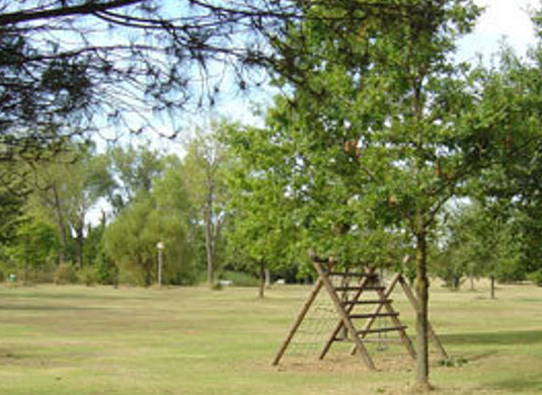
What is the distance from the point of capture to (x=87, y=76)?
18.2 ft

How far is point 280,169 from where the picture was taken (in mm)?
19229

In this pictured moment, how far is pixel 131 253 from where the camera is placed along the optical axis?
69.1 m

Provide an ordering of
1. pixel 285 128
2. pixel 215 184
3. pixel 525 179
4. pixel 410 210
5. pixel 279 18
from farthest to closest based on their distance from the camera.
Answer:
pixel 215 184
pixel 525 179
pixel 285 128
pixel 410 210
pixel 279 18

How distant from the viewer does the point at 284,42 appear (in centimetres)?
564

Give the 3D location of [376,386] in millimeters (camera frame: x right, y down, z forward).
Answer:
(1696, 3036, 13204)

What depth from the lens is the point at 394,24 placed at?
565 cm

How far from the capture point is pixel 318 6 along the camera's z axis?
5.50 m

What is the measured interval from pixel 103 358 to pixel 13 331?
27.1 ft

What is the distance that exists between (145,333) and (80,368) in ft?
33.9

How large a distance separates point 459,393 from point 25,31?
29.2ft

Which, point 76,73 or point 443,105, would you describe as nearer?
point 76,73

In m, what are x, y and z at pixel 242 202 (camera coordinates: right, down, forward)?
(-0.77, 0.15, 22.79)

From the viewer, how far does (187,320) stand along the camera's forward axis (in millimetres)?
33509

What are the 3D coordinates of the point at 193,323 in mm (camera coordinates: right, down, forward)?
(-2950, 4773, 31631)

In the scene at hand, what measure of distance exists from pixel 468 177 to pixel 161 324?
794 inches

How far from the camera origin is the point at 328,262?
16538 mm

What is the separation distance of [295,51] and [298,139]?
7.89 metres

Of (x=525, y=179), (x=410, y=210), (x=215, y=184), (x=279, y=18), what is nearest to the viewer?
(x=279, y=18)

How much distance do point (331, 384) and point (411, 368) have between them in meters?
2.90

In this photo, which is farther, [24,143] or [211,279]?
[211,279]

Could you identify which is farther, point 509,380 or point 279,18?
point 509,380

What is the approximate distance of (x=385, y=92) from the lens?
11516 mm
